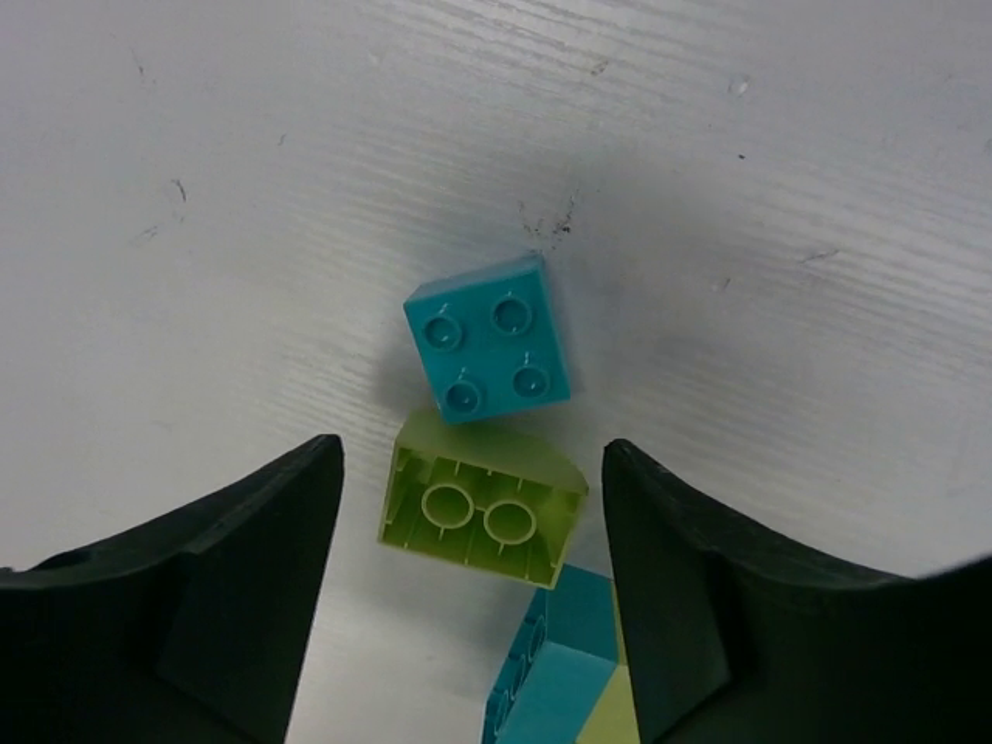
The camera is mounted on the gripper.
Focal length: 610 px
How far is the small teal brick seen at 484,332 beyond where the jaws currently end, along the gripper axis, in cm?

1.2 cm

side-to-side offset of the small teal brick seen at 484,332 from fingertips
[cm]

0.4 cm to the right

